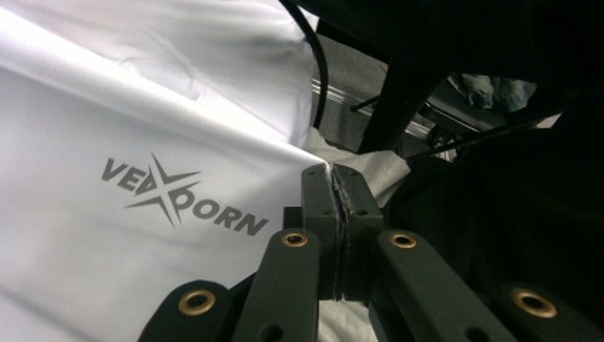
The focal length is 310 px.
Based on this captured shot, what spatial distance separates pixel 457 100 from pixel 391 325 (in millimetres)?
1023

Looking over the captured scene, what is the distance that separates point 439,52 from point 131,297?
34.2 centimetres

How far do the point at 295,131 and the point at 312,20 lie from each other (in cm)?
18.9

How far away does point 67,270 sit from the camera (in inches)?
5.54

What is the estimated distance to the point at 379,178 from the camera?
1.065ft

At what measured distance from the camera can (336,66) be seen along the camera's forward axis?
1.62 metres

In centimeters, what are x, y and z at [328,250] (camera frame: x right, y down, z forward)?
(0.7, 2.1, 8.3)

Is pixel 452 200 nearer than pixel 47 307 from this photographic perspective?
No

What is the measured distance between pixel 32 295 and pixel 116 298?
3.1 cm

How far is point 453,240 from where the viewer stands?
24.9 cm

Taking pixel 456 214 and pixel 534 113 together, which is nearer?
pixel 456 214

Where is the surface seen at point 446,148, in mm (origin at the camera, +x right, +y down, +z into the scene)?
(466, -72, 995)

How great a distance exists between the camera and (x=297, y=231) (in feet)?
0.25

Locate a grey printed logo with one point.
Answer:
(185, 195)

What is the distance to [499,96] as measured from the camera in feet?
3.05

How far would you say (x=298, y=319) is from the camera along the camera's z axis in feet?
0.17

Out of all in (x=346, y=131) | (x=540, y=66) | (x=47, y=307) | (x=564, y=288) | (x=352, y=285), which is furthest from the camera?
(x=346, y=131)

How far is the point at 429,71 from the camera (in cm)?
45.2
